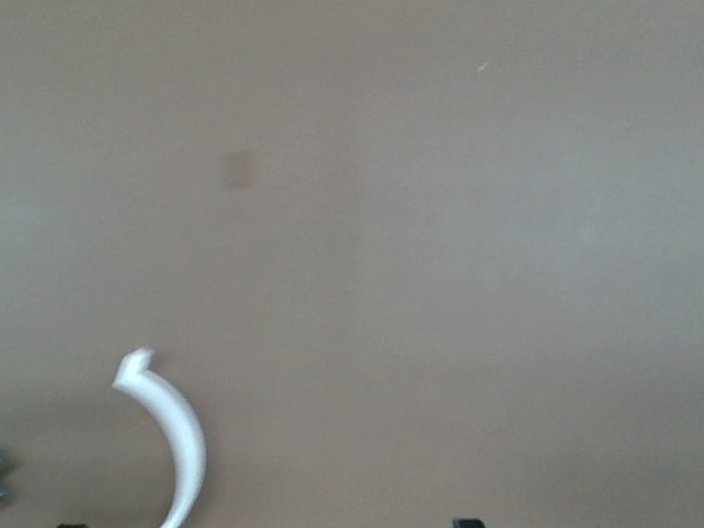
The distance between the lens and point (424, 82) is 508mm.
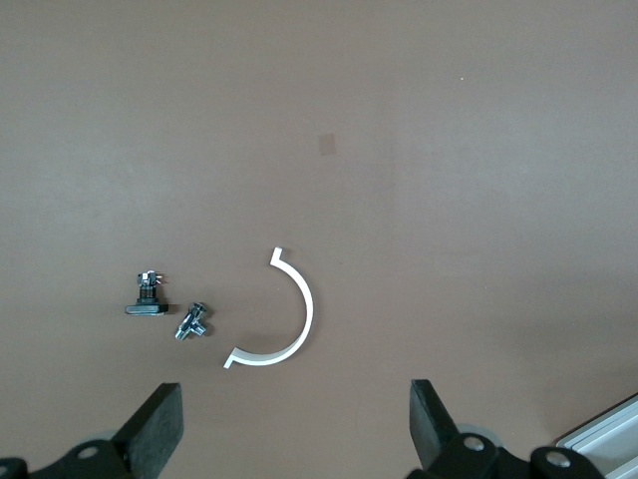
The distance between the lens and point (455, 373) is 578mm.
